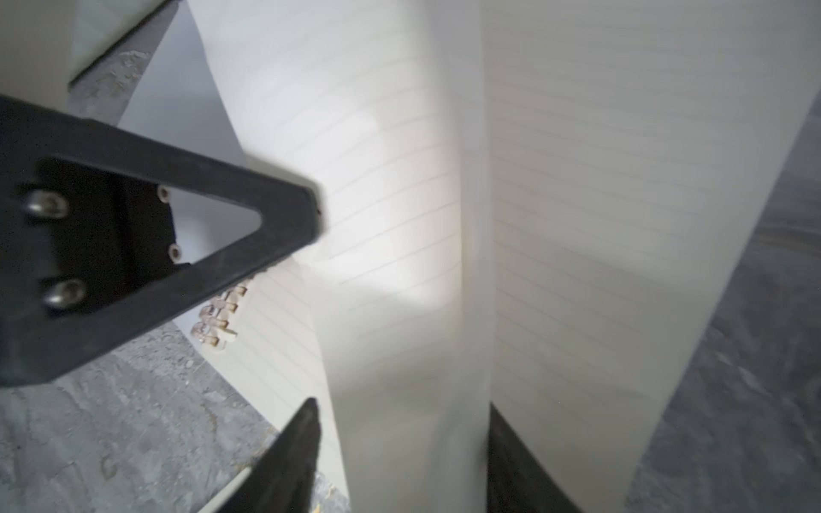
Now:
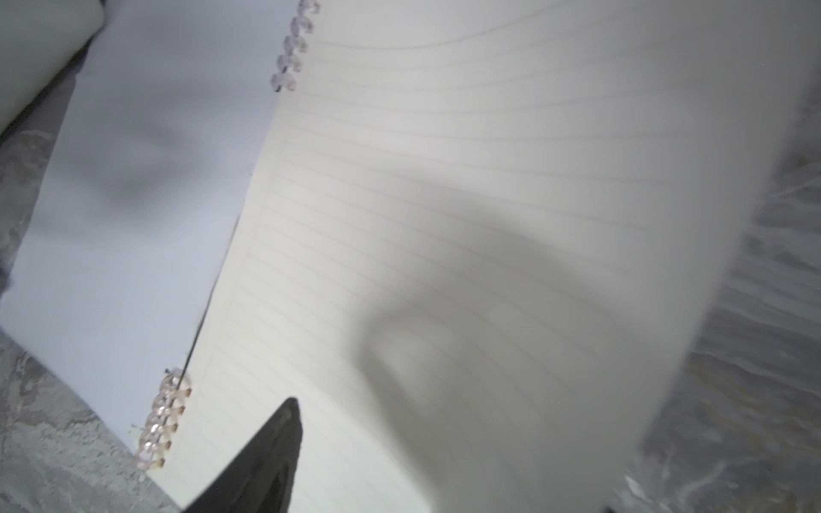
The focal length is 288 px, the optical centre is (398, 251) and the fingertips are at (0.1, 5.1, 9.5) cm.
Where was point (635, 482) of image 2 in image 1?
[751, 374]
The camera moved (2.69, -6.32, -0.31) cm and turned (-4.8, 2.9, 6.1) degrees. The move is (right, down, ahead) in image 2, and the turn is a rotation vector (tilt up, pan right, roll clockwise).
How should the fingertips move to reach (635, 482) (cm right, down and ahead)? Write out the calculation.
Same point in image 1: (751, 374)
Lens distortion: small
With the camera's turn undone = (751, 374) rotated by (4.8, -2.9, -6.1) degrees = (717, 307)
Parallax in y = 307 - 482 = -175 px
Pixels from centre = 307 - 251 = 56 px
Depth = (focal length * move down - pixels from centre * move ahead) / parallax = (288 * (-6.32) - 56 * (-0.31)) / (-175) = (-1820.16 - (-17.36)) / (-175) = -1802.8 / (-175) = 10.3 cm
Right of the camera ~ 8.5 cm
Down from the camera ~ 7.7 cm
From the fingertips = (right, down, depth) - fingertips = (8.5, 7.7, 10.3) - (0.1, 5.1, 9.5) = (8.4, 2.6, 0.8) cm
Would the fingertips close on that exact spot? no
